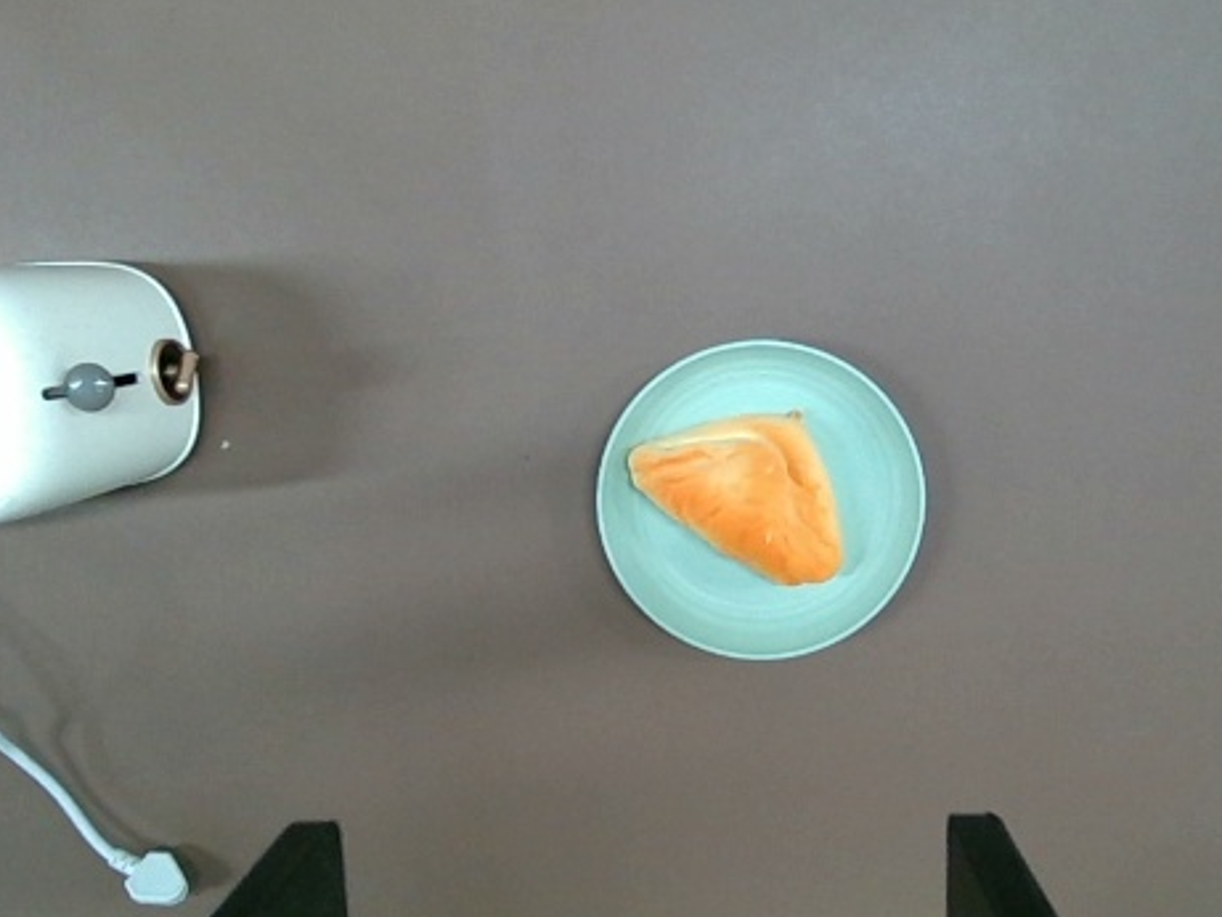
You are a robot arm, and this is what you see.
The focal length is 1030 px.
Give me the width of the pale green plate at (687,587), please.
20.0 centimetres
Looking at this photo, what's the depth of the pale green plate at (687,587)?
64.9 centimetres
